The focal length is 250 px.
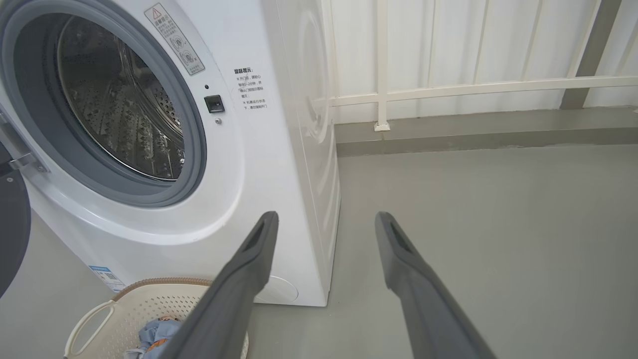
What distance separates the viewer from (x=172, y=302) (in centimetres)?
51.7

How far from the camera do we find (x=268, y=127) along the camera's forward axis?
29.8 cm

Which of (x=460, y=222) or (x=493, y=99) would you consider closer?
(x=460, y=222)

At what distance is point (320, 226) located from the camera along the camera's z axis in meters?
0.456

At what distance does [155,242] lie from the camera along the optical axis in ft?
1.540

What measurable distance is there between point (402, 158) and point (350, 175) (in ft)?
0.766

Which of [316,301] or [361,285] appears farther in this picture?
[361,285]

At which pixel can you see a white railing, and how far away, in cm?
(473, 87), 95.1 cm

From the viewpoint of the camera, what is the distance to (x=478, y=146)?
978mm

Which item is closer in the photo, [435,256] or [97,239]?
[97,239]

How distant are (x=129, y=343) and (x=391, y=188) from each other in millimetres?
790

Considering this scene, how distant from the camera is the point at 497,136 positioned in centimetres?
93.9

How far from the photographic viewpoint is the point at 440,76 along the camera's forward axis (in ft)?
3.297

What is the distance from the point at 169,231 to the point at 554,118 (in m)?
1.395

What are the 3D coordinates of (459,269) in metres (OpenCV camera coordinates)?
(0.324, 0.207, 0.557)

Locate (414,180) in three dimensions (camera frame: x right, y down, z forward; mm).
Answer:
(340, 8, 864)

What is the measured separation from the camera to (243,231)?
0.412 meters

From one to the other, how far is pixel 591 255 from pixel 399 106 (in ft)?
2.746
